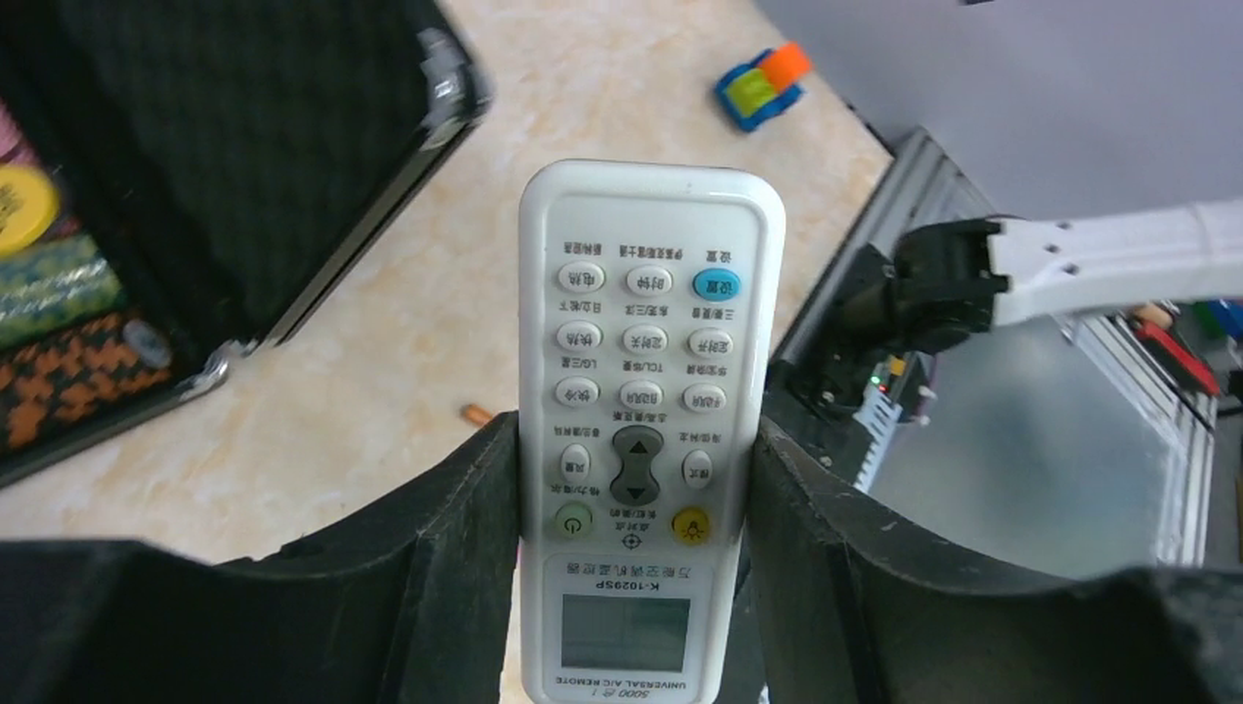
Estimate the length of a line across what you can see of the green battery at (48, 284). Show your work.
Actual span ≈ 4.0 cm
Edges: (34, 245), (64, 326)
Span in the image = √((64 − 34)² + (326 − 245)²) = 86 px
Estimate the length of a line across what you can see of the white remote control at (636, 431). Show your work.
Actual span ≈ 4.7 cm
Edges: (521, 430), (755, 433)
Span in the image = √((755 − 521)² + (433 − 430)²) = 234 px
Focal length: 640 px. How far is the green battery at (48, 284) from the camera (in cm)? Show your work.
Distance = focal length × actual span ÷ span in the image = 640 × 4.0 ÷ 86 = 29.8 cm
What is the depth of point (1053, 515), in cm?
64.8
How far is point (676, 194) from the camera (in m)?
0.111
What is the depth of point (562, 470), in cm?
12.8
